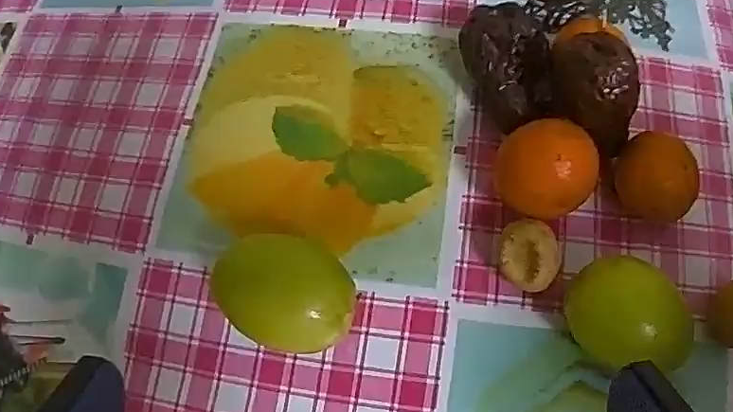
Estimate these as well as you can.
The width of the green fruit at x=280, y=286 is 0.049 m.
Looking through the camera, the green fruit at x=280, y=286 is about 0.182 m away.
